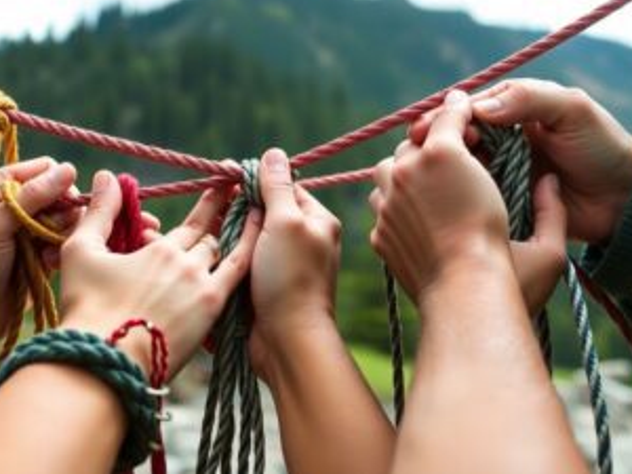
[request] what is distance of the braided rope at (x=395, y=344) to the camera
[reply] Roughly 94.5 centimeters
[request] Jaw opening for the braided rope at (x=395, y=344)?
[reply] Roughly 0.7 centimeters
